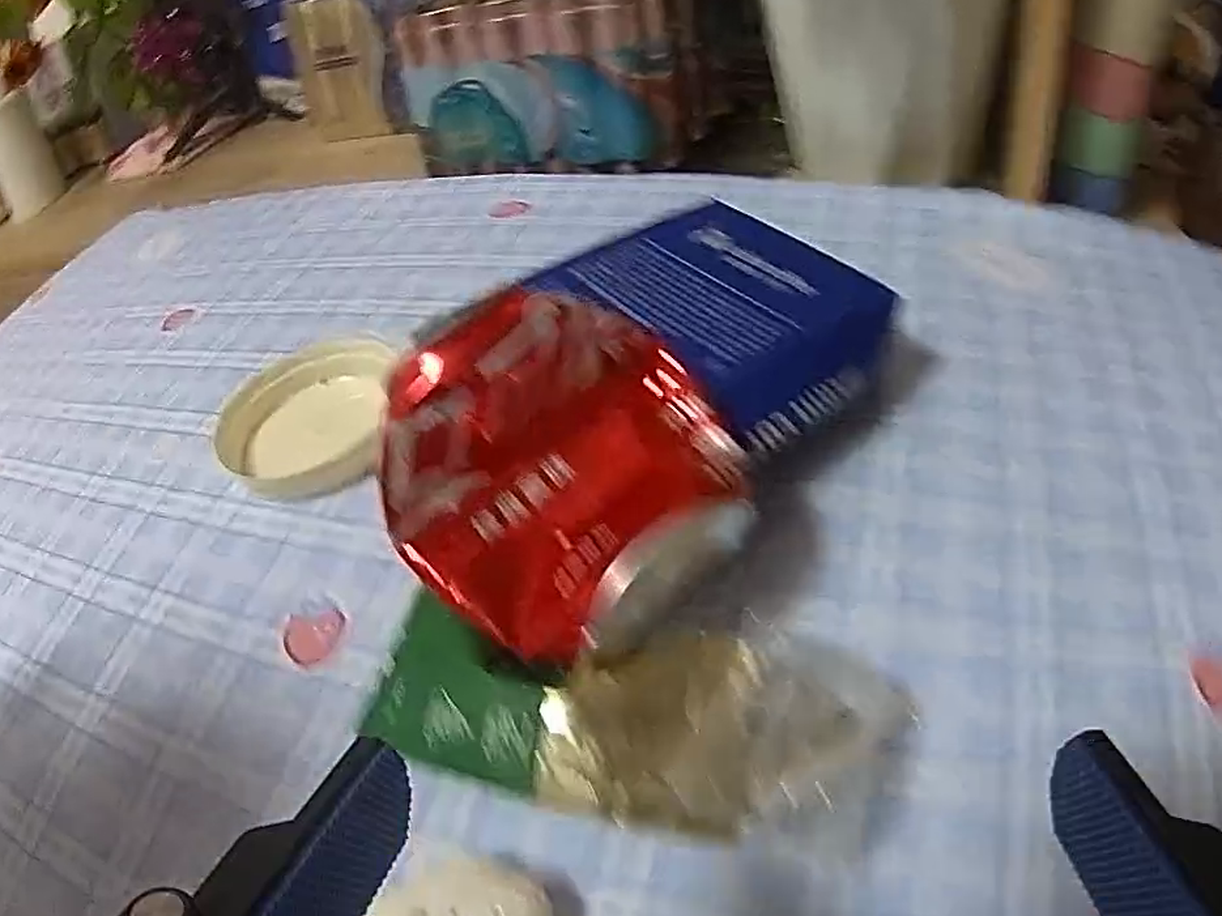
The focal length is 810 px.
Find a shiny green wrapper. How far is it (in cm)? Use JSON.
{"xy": [459, 711], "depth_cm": 20.4}
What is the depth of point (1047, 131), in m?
0.41
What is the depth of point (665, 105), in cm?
49.6
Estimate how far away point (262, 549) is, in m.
0.27
